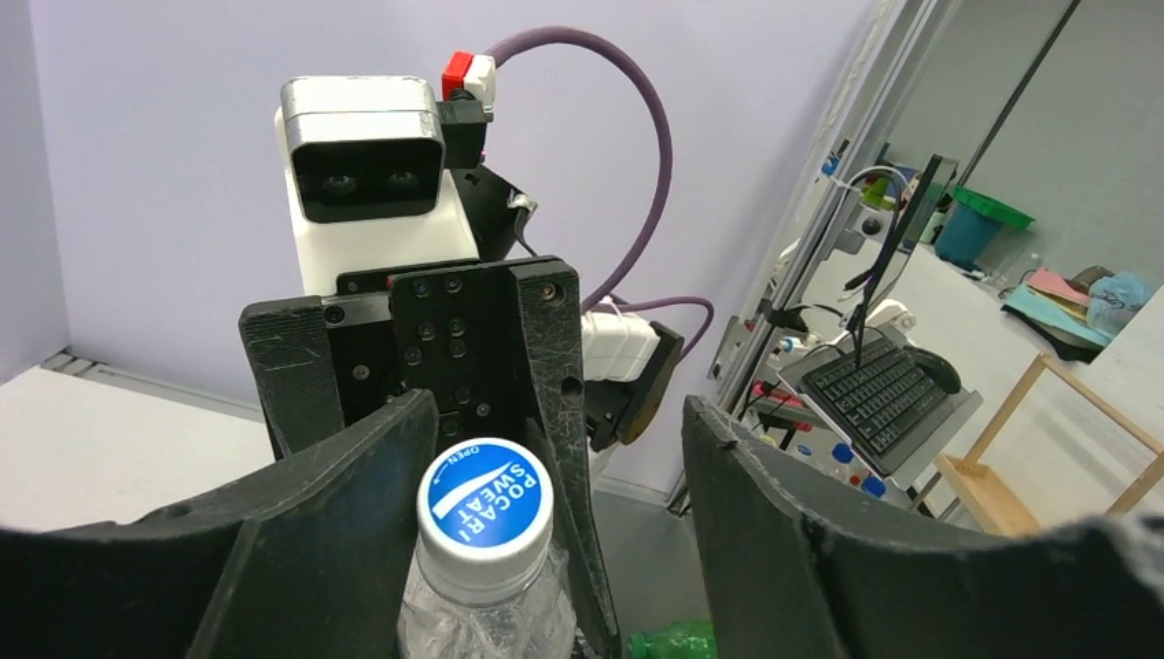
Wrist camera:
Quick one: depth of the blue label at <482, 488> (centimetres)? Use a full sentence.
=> Along the camera's viewing axis, the blue label at <482, 488> is 13 centimetres out.
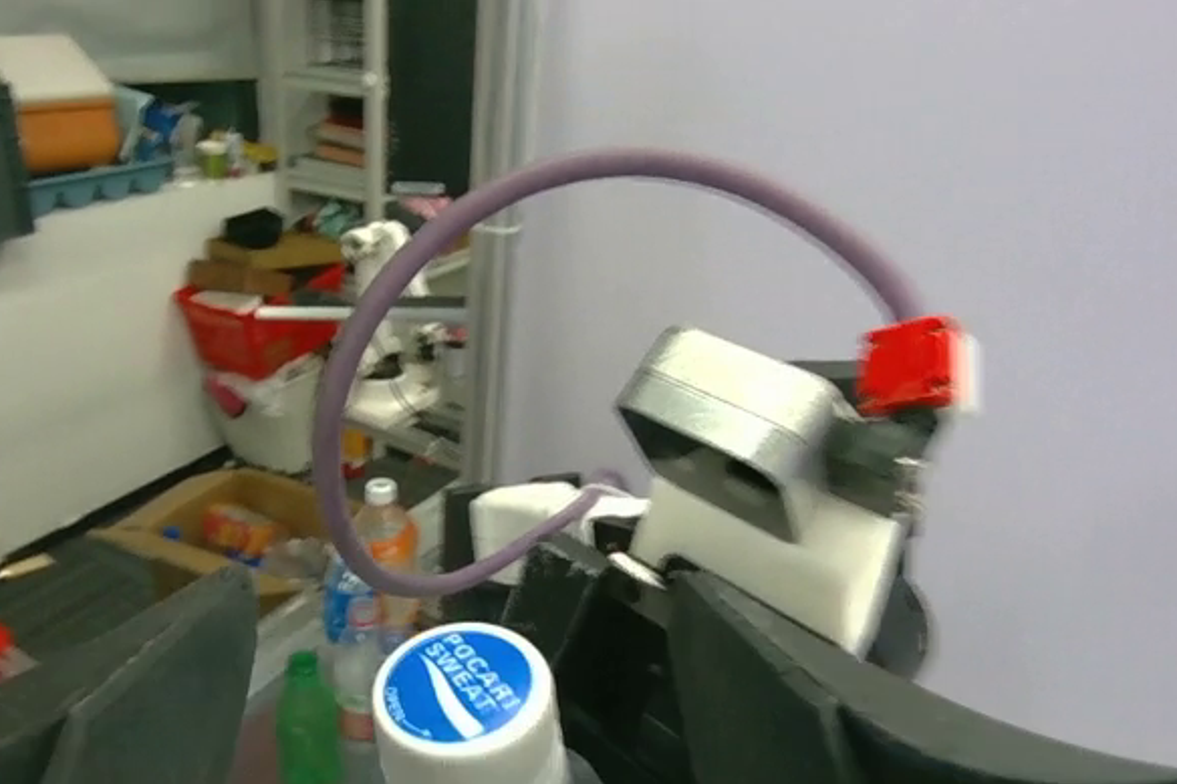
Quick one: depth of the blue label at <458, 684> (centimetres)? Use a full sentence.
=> Along the camera's viewing axis, the blue label at <458, 684> is 14 centimetres out.
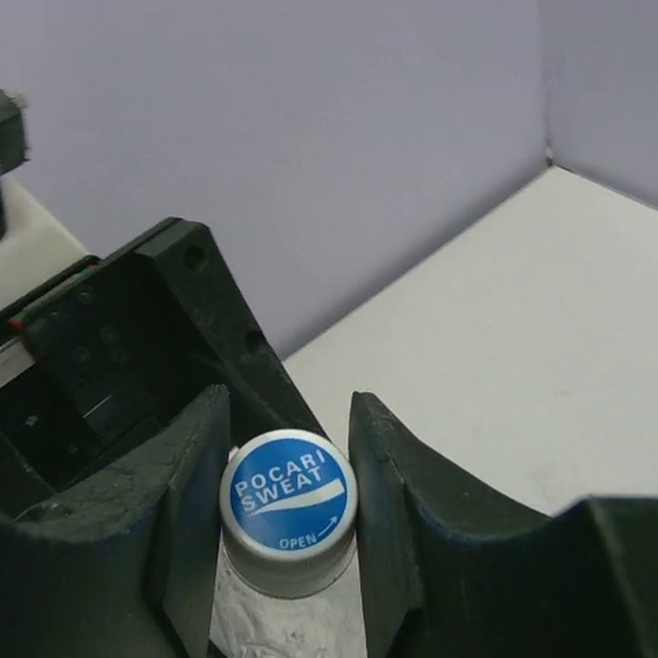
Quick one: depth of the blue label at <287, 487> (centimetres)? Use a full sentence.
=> Along the camera's viewing axis, the blue label at <287, 487> is 12 centimetres out.
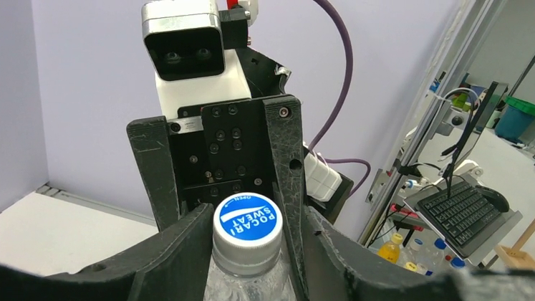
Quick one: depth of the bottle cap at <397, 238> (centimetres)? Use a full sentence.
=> Along the camera's viewing axis, the bottle cap at <397, 238> is 87 centimetres out.
